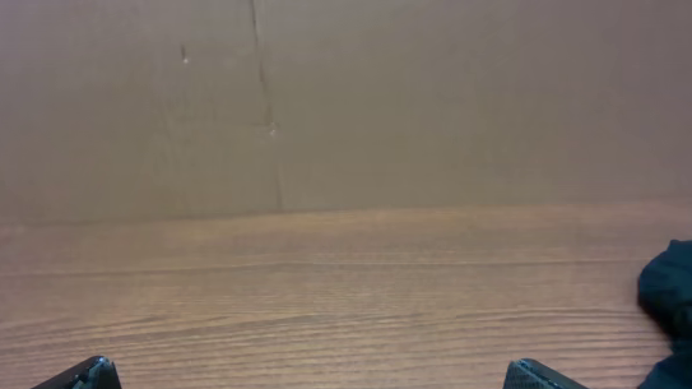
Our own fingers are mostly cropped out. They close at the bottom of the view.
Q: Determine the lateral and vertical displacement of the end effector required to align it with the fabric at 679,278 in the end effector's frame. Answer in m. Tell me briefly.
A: Go 0.323 m to the right and 0.119 m down.
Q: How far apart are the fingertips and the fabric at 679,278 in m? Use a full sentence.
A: The Euclidean distance from the gripper fingertips to the fabric at 679,278 is 0.420 m.
